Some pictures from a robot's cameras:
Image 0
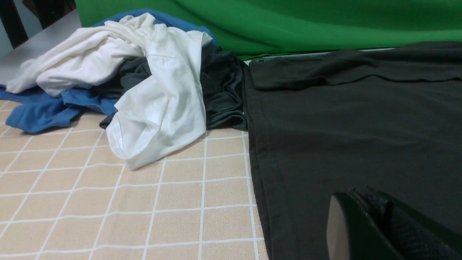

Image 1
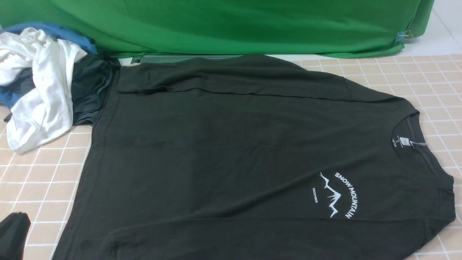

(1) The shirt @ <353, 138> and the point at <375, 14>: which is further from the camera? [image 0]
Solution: the point at <375, 14>
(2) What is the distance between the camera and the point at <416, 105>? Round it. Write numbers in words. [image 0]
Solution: forty-four centimetres
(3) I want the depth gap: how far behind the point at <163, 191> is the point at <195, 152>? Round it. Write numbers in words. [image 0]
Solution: five centimetres
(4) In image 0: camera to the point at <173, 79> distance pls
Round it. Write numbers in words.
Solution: forty-two centimetres
